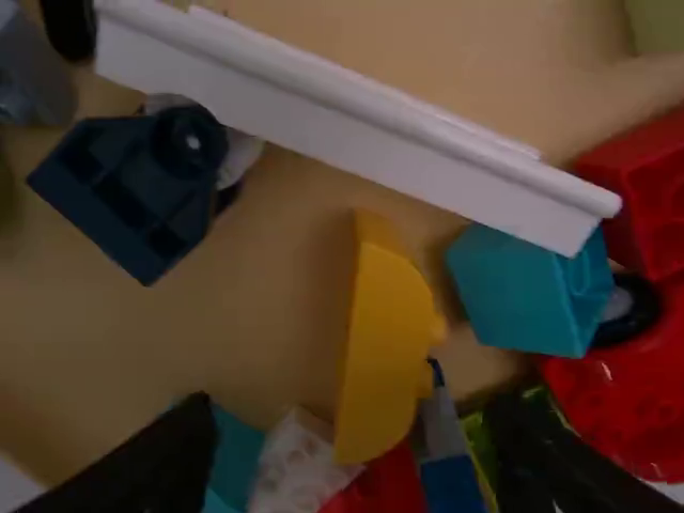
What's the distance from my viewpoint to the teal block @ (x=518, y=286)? 105 mm
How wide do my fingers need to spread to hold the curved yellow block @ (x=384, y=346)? 22 mm
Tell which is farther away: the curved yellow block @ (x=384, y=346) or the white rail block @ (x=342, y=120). the curved yellow block
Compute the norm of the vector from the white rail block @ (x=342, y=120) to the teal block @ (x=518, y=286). 62 mm
